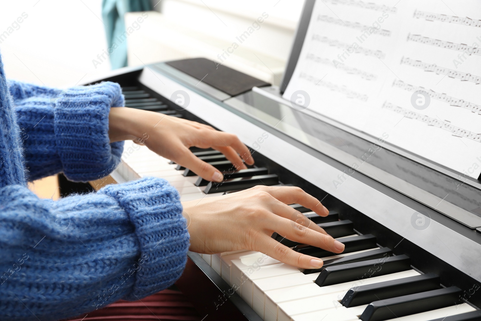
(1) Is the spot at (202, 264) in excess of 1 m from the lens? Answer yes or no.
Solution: no
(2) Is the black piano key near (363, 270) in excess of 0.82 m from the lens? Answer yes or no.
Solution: no
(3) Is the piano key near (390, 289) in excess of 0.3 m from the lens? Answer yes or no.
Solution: yes
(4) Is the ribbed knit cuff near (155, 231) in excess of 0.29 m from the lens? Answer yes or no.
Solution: yes
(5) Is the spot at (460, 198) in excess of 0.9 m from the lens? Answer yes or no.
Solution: no
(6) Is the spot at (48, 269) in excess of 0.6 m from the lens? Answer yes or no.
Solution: no
